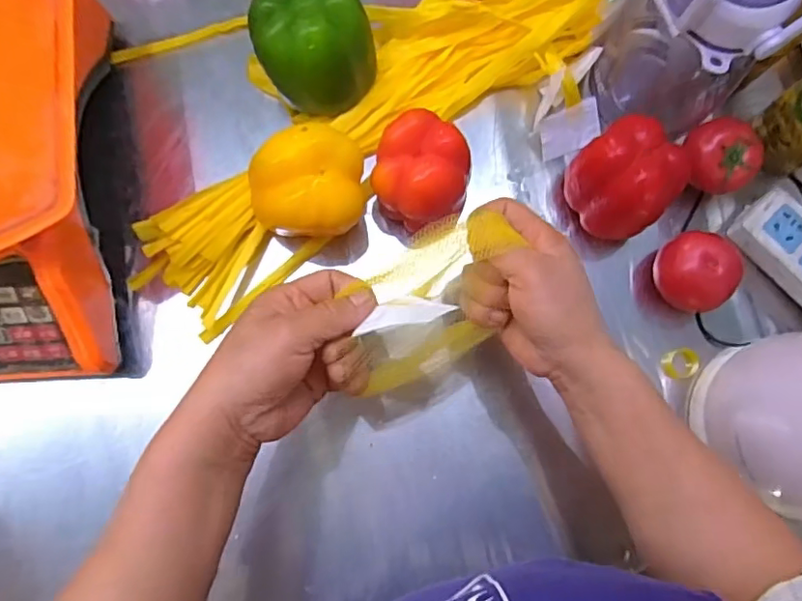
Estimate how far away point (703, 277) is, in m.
0.462
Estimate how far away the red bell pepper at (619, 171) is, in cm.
46.7
